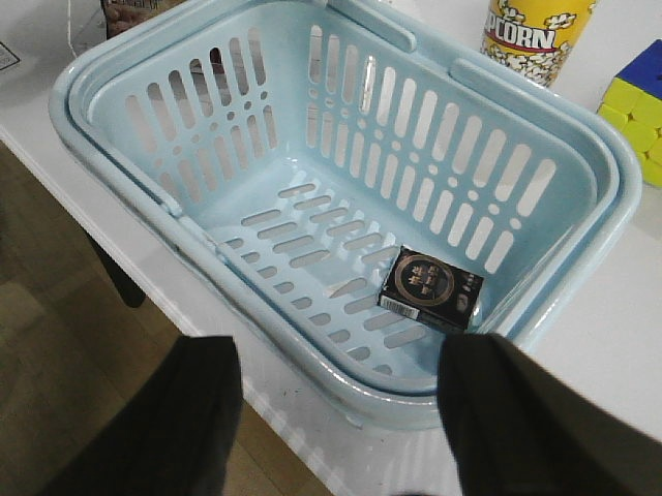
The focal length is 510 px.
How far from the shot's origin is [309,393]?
1.288ft

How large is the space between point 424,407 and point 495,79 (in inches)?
8.54

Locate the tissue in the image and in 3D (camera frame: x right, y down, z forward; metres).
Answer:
(431,288), at (0.084, 0.043, 0.409)

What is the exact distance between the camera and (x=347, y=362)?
0.712 ft

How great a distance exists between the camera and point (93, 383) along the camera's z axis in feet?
3.884

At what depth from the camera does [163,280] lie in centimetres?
44.5

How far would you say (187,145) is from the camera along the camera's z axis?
1.364ft

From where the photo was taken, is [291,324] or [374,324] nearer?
[291,324]

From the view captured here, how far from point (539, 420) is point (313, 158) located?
0.443 metres

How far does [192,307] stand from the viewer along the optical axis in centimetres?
43.1

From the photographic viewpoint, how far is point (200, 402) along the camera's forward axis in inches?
3.45

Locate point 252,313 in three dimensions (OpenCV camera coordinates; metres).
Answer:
(-0.034, 0.035, 0.232)

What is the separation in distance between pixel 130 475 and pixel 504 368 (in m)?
0.066

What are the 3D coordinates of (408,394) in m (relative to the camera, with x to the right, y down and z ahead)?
(0.033, 0.065, 0.211)

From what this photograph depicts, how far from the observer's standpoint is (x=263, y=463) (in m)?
1.054

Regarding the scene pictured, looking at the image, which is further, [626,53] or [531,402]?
[626,53]

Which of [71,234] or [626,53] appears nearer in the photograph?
[626,53]

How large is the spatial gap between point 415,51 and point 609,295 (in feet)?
0.896
